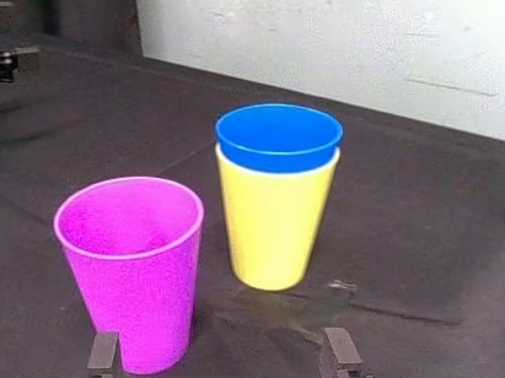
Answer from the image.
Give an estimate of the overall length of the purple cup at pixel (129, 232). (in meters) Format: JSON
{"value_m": 0.093}

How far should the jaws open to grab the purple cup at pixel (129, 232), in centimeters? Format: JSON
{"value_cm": 5.4}

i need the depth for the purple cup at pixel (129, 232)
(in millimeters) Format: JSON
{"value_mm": 251}

